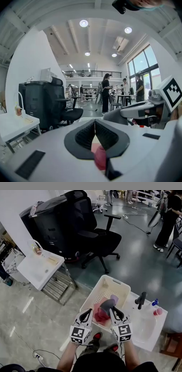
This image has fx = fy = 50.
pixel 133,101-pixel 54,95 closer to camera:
Pixel 54,95.
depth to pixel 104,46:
4.68 metres.
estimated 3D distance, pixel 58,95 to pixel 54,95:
0.10 metres.
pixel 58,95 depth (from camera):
1.05 metres.
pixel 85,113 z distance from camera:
2.11 metres.
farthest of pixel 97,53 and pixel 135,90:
Pixel 97,53.
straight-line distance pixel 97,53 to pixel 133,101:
6.71 metres.
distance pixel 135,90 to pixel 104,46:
5.45 metres.
